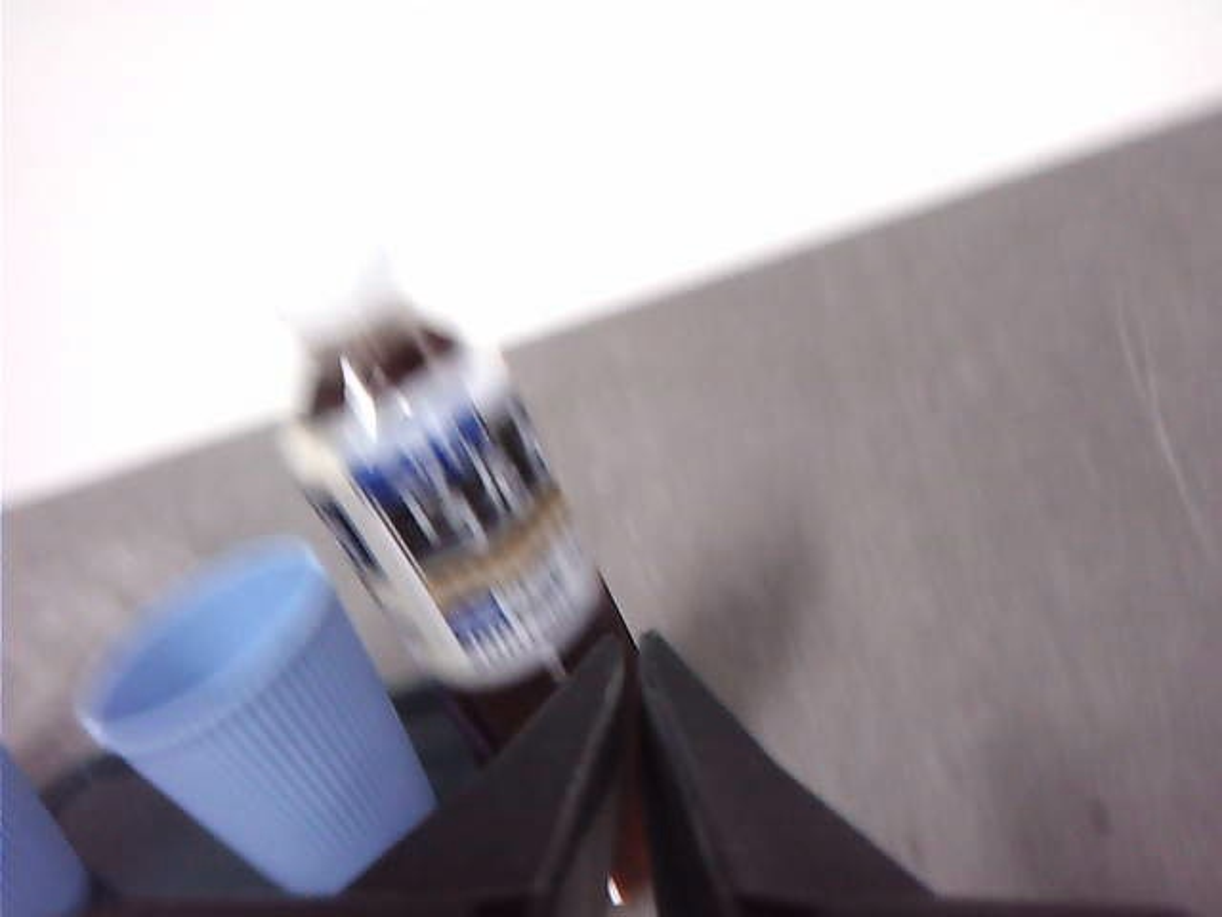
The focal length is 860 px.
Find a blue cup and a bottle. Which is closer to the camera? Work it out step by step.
Blue cup: pixel (243, 698), depth: about 25.2 cm
Bottle: pixel (413, 453), depth: about 20.2 cm
Comparison: 20.2 < 25.2
Closer to the camera: bottle
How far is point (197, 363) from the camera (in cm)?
79.4
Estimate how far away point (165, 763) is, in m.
0.253
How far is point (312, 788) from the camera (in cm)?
27.5
